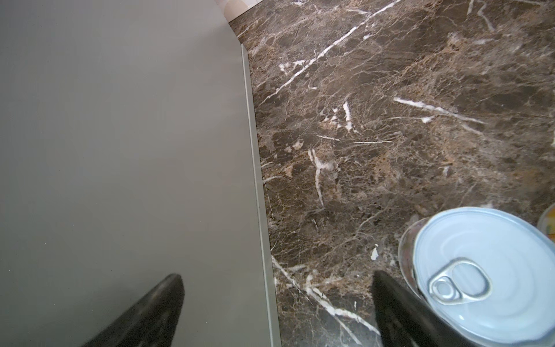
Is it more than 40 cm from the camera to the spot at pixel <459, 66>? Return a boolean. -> false
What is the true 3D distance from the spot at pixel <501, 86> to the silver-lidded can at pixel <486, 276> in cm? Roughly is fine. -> about 19 cm
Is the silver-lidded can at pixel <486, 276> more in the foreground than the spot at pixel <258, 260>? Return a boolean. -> true
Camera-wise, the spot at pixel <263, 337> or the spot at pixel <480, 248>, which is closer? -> the spot at pixel <480, 248>
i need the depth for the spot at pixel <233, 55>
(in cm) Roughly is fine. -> about 29 cm
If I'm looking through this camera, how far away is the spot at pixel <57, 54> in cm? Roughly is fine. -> about 9 cm
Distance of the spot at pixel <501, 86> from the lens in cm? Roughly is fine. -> about 19 cm
